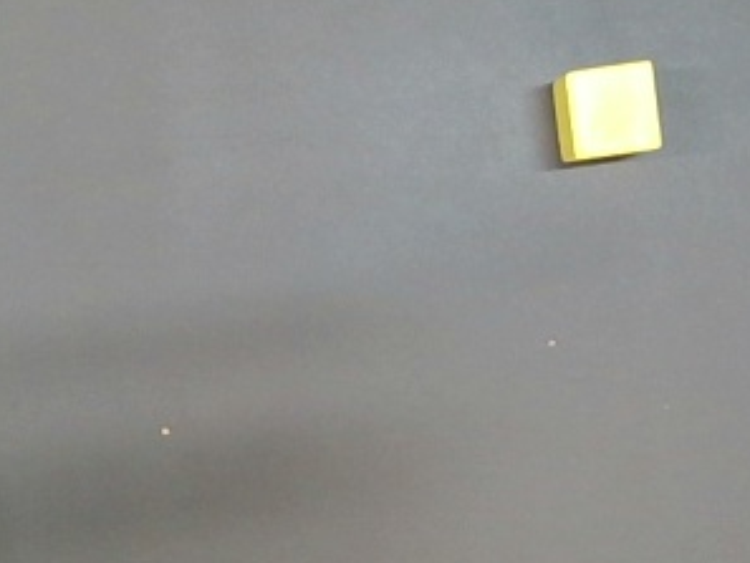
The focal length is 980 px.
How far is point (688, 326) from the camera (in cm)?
59.9
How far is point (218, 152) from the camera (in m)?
0.590
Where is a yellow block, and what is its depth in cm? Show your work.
Pixel: (607, 109)
Endpoints: (555, 119), (658, 104)
Span in the image = sqrt((658 - 555)^2 + (119 - 104)^2) = 104 px
Physical span ≈ 5.7 cm
Depth = focal length * physical span / span in the image = 980 * 5.7 / 104 = 53.7 cm
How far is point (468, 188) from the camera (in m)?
0.591
